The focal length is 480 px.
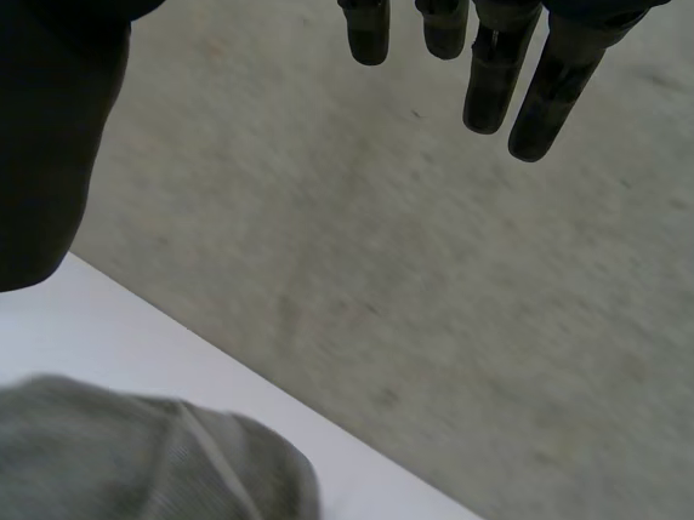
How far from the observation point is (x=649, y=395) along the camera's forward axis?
1.811 feet

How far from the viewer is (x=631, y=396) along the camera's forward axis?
55.8 cm

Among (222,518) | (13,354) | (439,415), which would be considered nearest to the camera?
(222,518)

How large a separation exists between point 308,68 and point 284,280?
307 millimetres

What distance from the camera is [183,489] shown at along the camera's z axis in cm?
28.5

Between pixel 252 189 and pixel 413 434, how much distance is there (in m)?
0.415

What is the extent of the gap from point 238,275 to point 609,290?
19.59 inches

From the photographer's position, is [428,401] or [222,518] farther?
[428,401]

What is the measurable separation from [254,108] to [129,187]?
0.838 ft

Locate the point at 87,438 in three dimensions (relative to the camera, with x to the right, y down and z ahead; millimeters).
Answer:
(-166, 114, 299)

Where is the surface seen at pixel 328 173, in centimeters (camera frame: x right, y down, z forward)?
(-2.7, -12.1, 67.6)

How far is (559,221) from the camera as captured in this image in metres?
0.584

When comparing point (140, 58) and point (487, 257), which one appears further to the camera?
point (140, 58)

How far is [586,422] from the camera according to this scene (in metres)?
0.572

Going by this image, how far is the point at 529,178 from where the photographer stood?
595mm

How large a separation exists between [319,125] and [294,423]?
41.0cm

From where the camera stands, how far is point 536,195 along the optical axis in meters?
0.592

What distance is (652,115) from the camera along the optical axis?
0.556m

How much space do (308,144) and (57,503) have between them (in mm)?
533

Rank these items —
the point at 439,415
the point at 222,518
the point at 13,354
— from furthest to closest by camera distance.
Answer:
the point at 439,415 > the point at 13,354 > the point at 222,518

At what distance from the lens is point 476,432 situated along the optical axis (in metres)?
0.610

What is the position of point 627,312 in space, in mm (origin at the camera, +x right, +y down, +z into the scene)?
(328, 61, 560)

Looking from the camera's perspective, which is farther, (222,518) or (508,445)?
(508,445)
